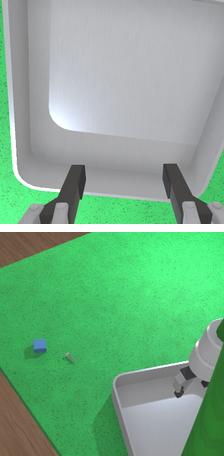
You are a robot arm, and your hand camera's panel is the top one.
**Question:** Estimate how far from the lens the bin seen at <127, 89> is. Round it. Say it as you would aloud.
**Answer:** Thirty centimetres

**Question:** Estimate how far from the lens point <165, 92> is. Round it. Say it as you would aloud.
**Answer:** Thirty centimetres

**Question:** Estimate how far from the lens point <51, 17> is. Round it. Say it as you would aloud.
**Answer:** Twenty-six centimetres

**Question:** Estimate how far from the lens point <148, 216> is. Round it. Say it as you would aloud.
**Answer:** Forty-one centimetres

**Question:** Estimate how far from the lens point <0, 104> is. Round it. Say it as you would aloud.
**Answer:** Thirty-one centimetres

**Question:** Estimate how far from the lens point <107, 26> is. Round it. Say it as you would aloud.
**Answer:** Twenty-six centimetres

